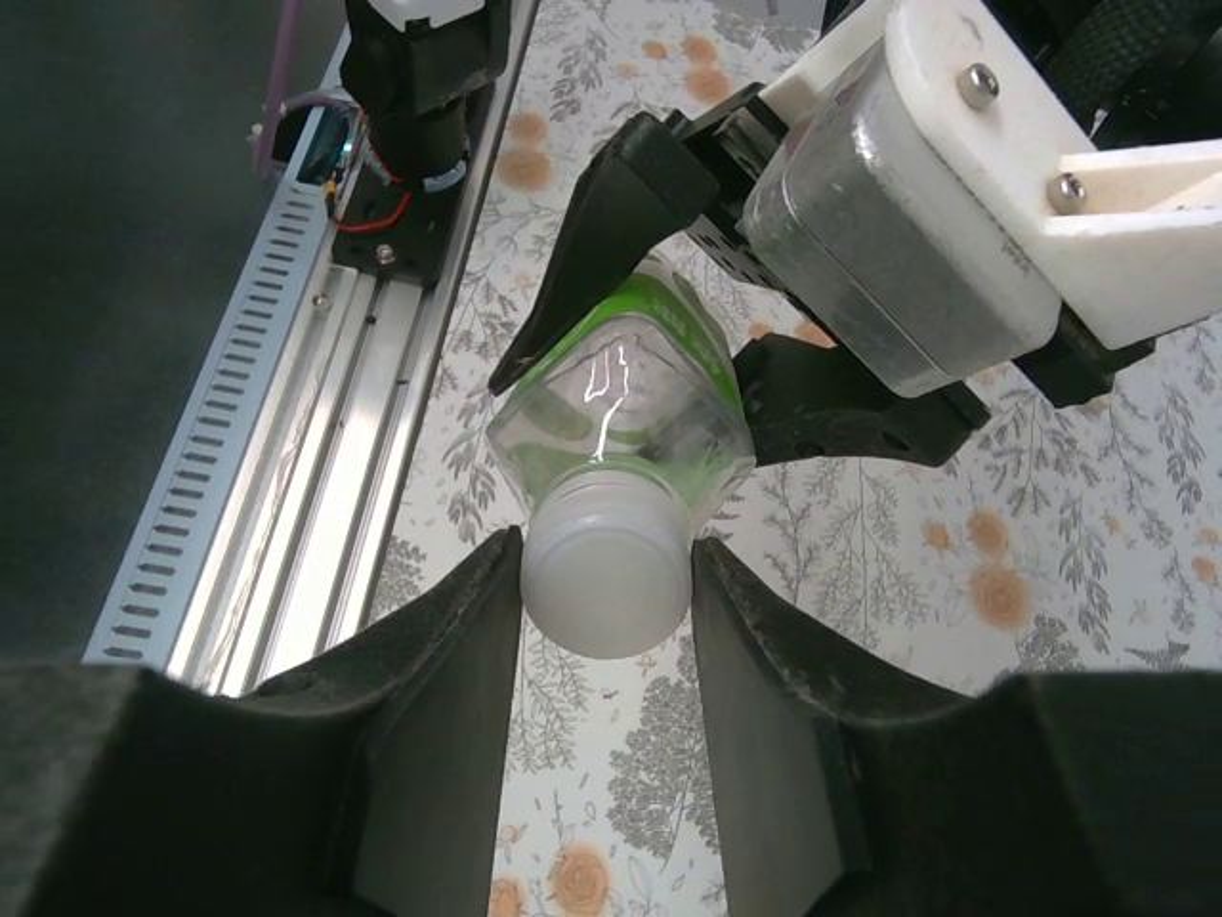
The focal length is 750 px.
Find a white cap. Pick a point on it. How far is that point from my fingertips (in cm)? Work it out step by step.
Where the fingertips would meet: at (605, 552), depth ≈ 14.9 cm
White cap: at (608, 535), depth ≈ 13.4 cm
Forward = object depth − fingertip depth = 13.4 − 14.9 = -1.5 cm
Right of the fingertips ≈ 0.1 cm
Down from the fingertips ≈ -0.5 cm
Distance = √(forward² + right² + down²) = √((-1.5)² + 0.1² + (-0.5)²) = 1.6 cm
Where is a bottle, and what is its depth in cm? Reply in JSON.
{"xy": [621, 438], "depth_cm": 16.3}
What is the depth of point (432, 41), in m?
0.39
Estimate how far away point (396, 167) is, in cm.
49.6
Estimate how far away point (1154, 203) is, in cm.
10.0
